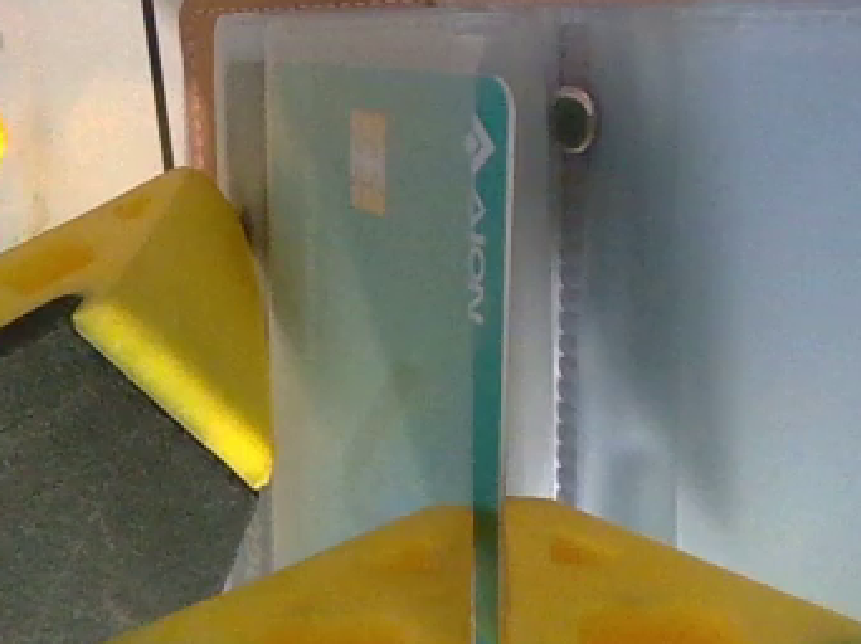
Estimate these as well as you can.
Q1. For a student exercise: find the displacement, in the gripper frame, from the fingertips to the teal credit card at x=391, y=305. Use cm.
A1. 1.0 cm left, 1.5 cm up and 2.0 cm forward

